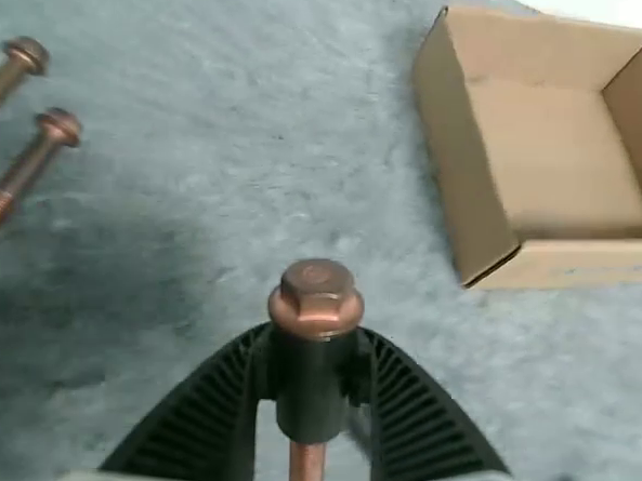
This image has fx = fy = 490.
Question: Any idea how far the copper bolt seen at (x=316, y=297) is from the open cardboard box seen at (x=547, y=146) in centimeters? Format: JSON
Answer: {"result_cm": 26.9}

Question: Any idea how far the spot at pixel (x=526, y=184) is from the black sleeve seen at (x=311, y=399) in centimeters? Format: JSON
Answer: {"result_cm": 23.4}

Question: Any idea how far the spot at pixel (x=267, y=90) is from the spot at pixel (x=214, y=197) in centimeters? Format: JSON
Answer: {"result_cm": 7.8}

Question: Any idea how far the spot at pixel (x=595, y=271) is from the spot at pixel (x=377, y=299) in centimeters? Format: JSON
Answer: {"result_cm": 11.9}

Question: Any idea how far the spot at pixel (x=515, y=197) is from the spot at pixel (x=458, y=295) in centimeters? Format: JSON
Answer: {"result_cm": 8.0}

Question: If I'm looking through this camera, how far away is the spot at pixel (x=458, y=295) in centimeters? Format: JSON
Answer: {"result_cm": 25.1}

